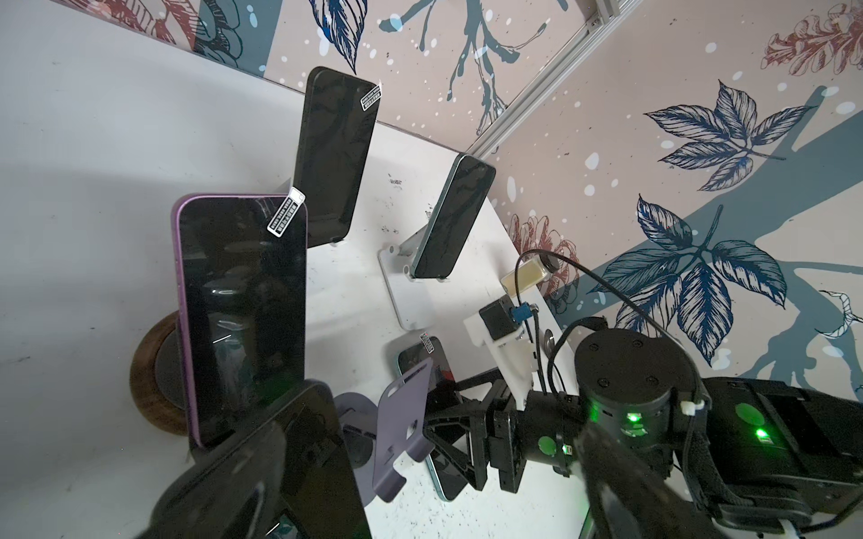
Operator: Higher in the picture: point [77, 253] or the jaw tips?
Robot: Point [77, 253]
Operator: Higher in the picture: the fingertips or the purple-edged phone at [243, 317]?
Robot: The purple-edged phone at [243, 317]
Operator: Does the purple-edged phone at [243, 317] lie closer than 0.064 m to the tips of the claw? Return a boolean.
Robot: False
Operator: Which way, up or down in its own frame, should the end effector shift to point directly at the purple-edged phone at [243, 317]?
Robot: Down
